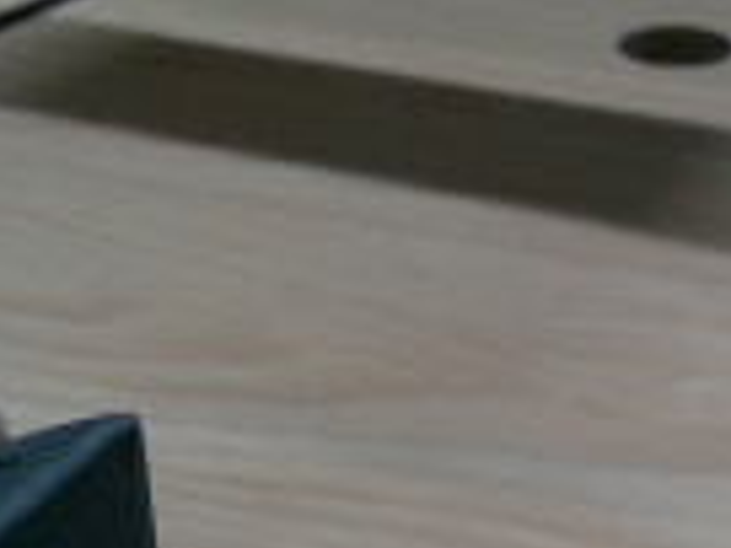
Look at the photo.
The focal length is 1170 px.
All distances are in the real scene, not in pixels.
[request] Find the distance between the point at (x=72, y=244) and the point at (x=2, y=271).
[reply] Roughly 1.9 centimetres.
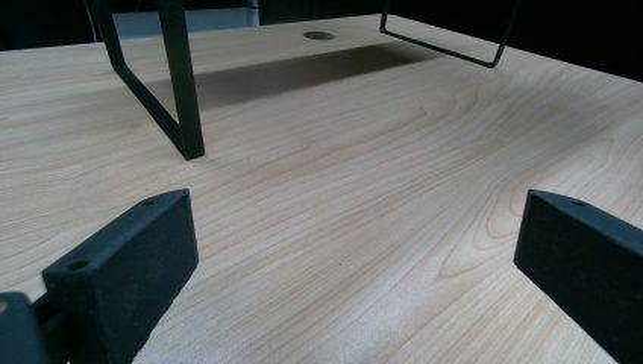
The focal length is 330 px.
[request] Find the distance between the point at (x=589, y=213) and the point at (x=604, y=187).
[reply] Roughly 25.6 centimetres.
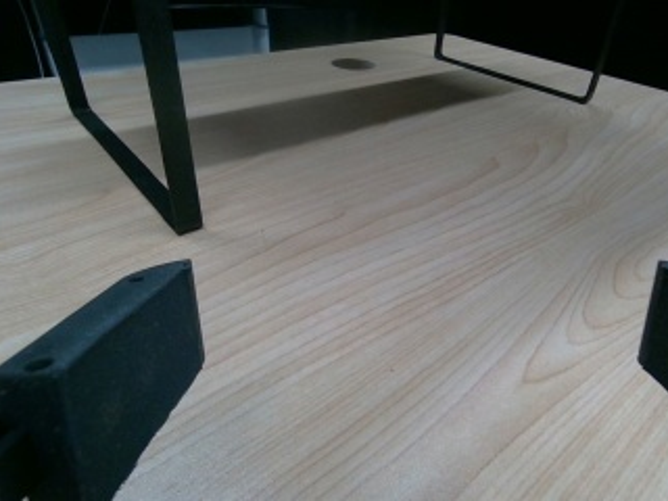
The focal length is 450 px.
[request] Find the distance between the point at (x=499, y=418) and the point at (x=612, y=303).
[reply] Roughly 10.5 centimetres.
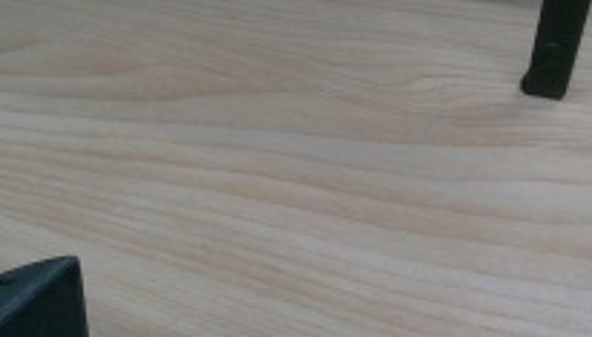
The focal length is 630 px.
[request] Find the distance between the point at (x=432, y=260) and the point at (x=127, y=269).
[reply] Roughly 8.2 centimetres.
